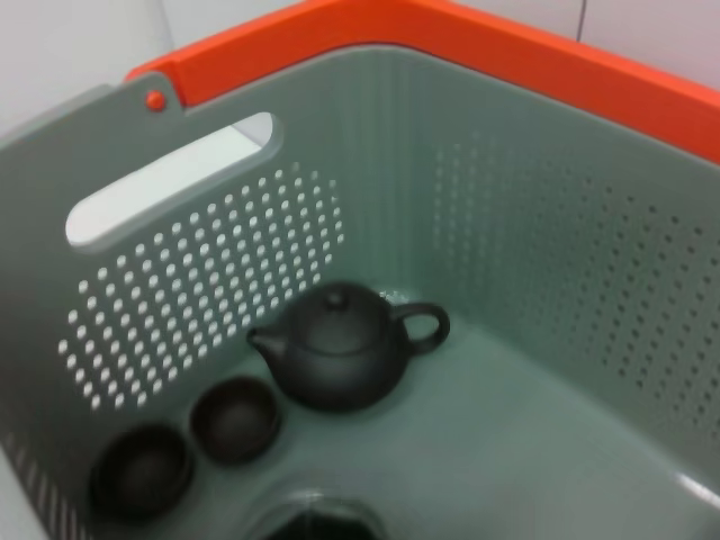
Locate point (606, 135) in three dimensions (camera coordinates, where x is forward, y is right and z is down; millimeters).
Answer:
(305, 107, -61)

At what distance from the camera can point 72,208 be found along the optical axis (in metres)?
0.297

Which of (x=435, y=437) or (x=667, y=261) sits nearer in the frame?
(x=667, y=261)

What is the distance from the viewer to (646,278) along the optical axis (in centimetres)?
32.9

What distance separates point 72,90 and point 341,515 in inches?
19.31

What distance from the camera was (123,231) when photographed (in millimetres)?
328

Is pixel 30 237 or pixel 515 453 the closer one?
pixel 30 237

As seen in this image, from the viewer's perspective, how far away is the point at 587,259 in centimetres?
34.9

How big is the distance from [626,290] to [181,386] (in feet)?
0.823

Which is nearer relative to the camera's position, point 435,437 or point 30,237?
point 30,237

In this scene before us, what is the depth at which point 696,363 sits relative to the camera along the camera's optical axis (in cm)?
33.4

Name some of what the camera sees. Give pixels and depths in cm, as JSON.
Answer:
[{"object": "dark teapot", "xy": [339, 354], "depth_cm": 39.0}]

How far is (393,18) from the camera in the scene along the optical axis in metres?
0.351

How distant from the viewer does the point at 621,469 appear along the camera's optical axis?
0.371 m

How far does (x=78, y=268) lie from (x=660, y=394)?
29.7 centimetres

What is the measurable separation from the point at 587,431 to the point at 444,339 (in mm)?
101

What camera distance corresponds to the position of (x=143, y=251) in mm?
335

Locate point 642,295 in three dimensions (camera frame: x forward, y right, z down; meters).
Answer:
(0.335, 0.135, 0.011)
